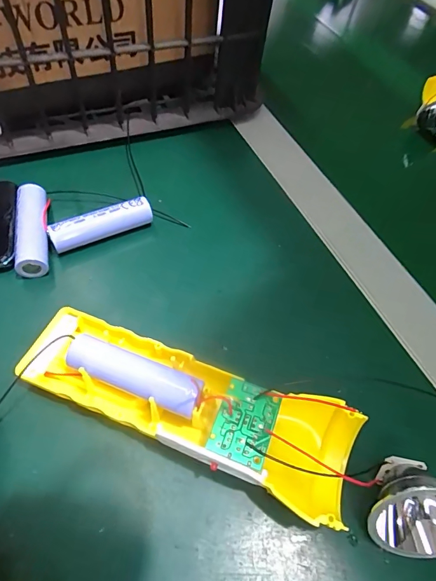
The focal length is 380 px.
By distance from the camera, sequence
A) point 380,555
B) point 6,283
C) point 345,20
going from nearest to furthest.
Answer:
point 380,555 → point 6,283 → point 345,20

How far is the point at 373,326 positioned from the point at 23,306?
0.703 feet

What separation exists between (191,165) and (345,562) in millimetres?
270

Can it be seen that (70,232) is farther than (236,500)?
Yes

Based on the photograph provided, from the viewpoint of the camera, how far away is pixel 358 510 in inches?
6.85

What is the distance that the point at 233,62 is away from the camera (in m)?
0.315

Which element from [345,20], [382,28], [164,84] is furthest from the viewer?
[345,20]

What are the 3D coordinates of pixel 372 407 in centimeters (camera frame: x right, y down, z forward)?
(8.5, 6.4, 20.5)

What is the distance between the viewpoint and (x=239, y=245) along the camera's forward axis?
0.259 m

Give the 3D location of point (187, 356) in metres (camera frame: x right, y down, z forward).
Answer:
(-0.015, 0.033, 0.189)

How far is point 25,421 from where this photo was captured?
0.187 metres

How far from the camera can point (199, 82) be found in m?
0.343

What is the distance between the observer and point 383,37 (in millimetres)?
798

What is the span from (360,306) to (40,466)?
201mm

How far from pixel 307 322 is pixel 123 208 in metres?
0.139

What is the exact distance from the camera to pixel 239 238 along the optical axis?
0.864ft

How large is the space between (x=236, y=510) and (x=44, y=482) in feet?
0.293

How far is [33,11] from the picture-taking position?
9.68 inches

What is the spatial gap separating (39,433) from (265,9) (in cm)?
32.2

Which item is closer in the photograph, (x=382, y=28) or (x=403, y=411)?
(x=403, y=411)

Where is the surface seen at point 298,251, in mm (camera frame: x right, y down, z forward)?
(55, -27, 258)

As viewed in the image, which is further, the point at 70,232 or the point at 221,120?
the point at 221,120

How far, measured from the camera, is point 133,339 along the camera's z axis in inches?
7.68
